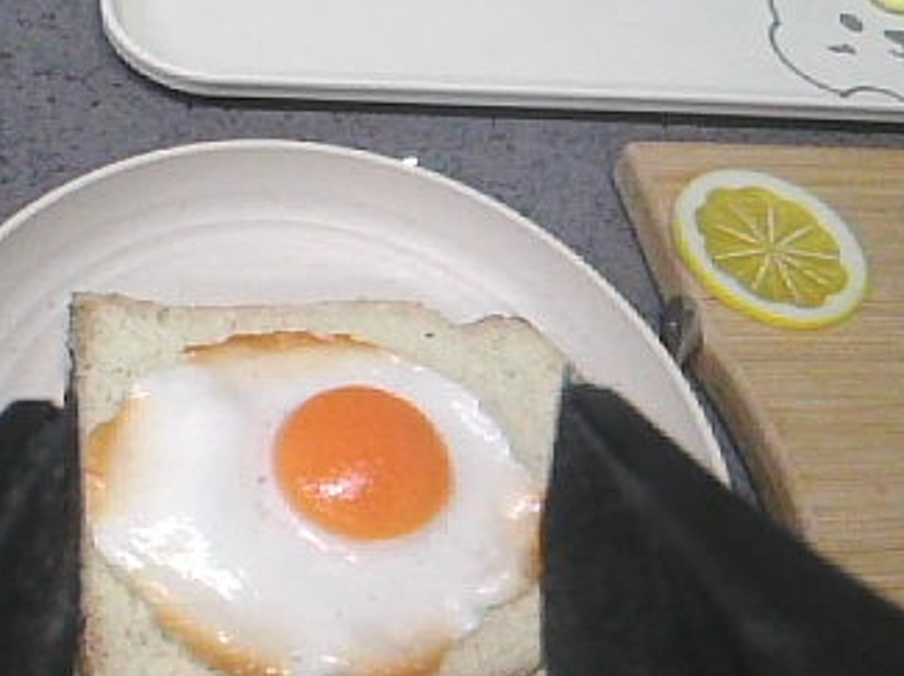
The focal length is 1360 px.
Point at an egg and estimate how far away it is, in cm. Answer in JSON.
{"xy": [315, 507], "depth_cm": 30.6}
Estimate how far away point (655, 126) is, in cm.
46.3
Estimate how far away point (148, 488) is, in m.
0.300
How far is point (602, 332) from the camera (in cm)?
36.5
